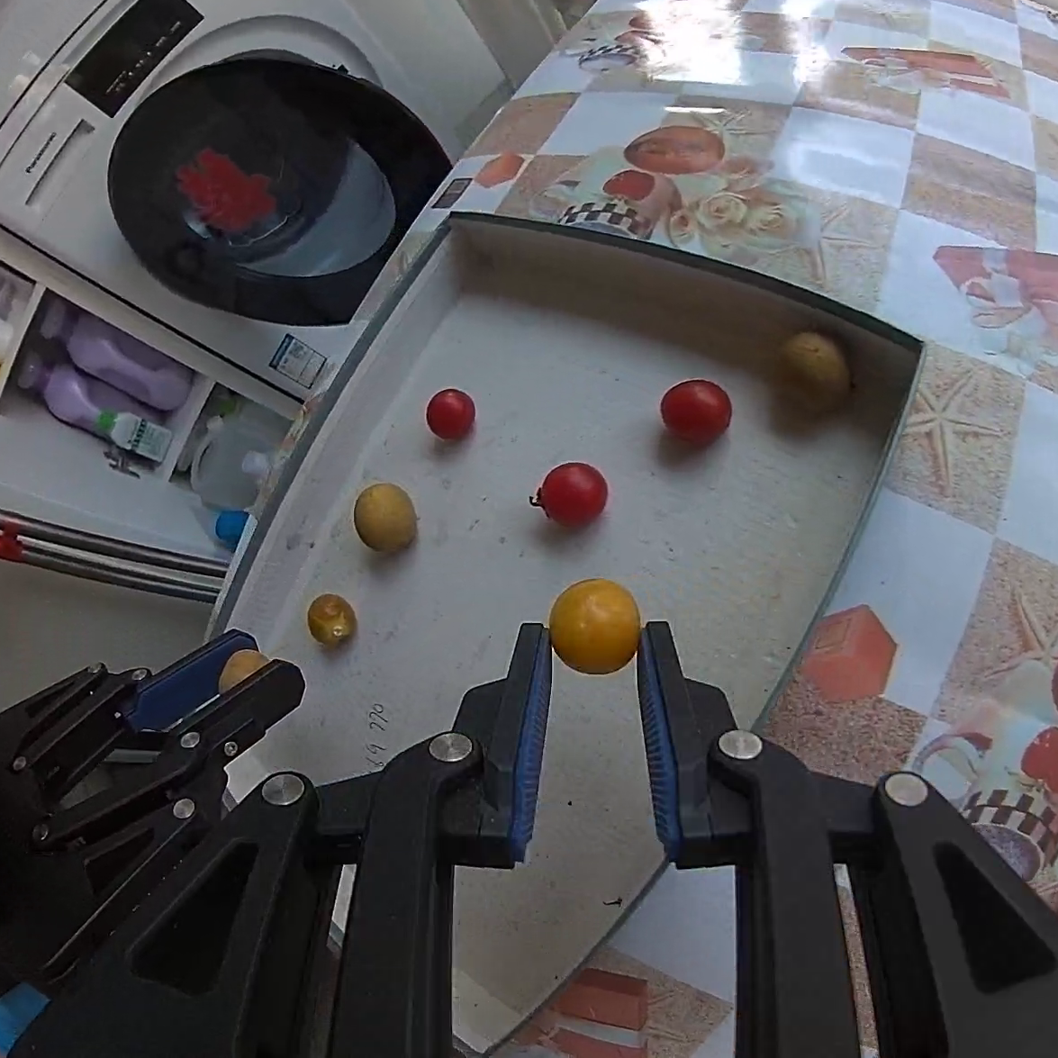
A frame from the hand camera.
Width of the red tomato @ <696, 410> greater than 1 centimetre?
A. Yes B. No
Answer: A.
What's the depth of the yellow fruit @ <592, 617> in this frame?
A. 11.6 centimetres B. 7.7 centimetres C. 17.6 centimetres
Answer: A.
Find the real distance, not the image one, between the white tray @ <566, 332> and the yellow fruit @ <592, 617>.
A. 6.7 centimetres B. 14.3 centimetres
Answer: B.
